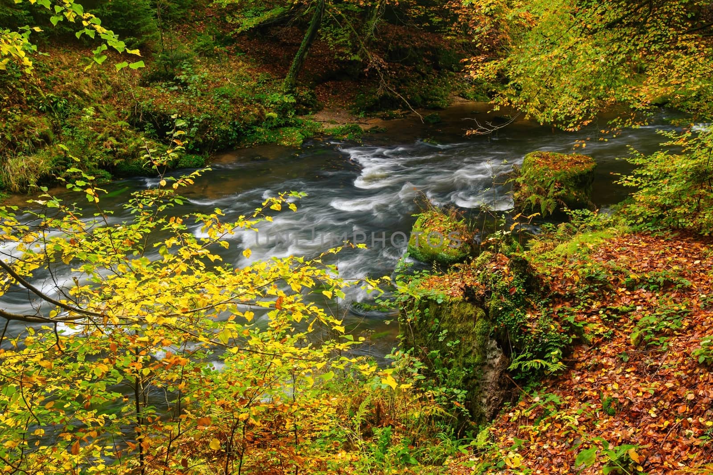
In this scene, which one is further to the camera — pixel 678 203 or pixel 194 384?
pixel 678 203

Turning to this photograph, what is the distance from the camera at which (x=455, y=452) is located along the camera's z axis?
165 inches

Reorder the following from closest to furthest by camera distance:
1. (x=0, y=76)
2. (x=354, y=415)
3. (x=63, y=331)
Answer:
(x=63, y=331)
(x=354, y=415)
(x=0, y=76)

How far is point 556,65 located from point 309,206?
6.61 meters

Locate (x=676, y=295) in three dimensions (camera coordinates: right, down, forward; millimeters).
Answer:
(3256, 589, 4523)

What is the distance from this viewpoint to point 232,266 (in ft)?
28.9

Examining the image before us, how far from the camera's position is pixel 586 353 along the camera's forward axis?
4.34 meters

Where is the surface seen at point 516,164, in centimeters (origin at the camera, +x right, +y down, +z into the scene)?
(457, -208, 1273)

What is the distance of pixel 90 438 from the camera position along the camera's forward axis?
465cm

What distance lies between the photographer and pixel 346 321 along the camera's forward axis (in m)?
7.08

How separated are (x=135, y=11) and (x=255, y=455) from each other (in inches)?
660

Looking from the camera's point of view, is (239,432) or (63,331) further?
(239,432)

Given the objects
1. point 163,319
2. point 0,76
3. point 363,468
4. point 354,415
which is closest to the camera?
point 163,319

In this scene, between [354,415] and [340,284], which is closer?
[340,284]

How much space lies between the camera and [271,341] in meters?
3.33

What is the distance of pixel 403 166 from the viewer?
14172 mm

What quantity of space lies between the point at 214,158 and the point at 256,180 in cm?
227

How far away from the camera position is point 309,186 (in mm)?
12820

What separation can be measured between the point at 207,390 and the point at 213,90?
14470 mm

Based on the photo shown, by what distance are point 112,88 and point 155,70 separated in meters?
1.88

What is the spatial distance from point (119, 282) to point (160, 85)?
14030 mm

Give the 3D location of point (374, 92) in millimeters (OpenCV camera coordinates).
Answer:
(802, -6279, 19281)

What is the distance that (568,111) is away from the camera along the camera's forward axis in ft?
25.8
